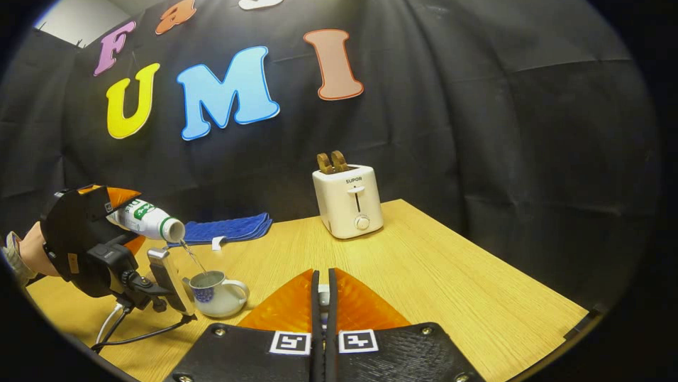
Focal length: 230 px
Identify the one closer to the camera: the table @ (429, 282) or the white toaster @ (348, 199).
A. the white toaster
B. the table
B
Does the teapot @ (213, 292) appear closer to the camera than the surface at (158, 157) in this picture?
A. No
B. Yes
B
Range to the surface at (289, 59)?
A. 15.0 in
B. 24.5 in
B
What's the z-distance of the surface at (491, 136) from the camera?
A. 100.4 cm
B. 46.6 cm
B
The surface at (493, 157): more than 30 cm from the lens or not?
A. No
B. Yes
B
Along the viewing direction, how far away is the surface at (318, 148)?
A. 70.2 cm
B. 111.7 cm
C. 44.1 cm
A
